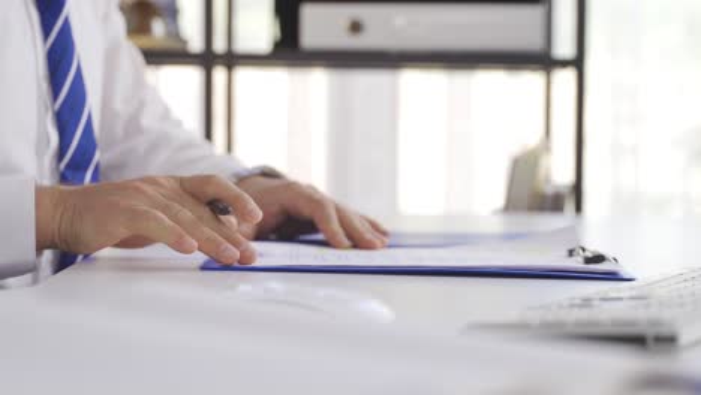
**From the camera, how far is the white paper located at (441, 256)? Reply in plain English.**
Roughly 118.2 cm from the viewpoint.

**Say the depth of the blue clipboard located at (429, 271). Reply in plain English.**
Maybe 108.0 cm.

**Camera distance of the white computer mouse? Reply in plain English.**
The white computer mouse sits about 83.6 cm away.

